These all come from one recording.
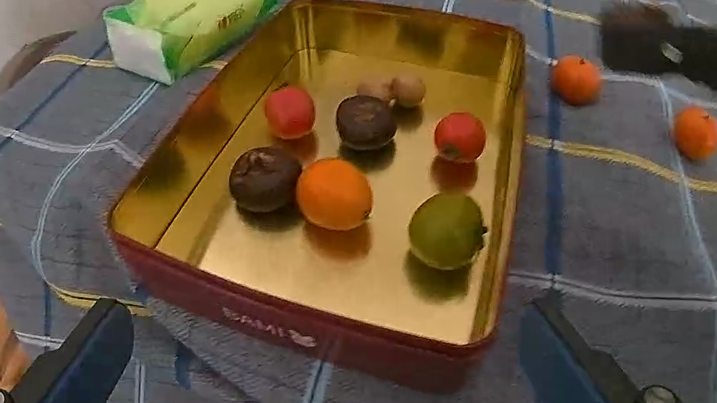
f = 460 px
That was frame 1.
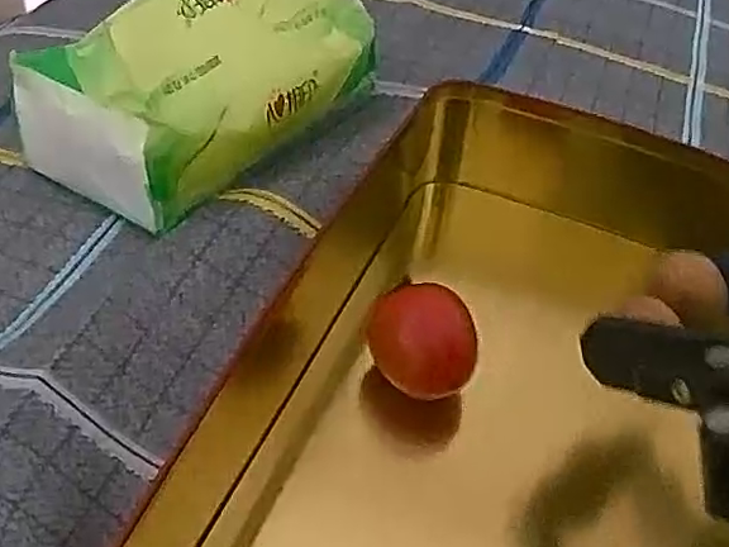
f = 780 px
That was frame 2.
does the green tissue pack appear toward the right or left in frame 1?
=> Left.
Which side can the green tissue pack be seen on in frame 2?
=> Left.
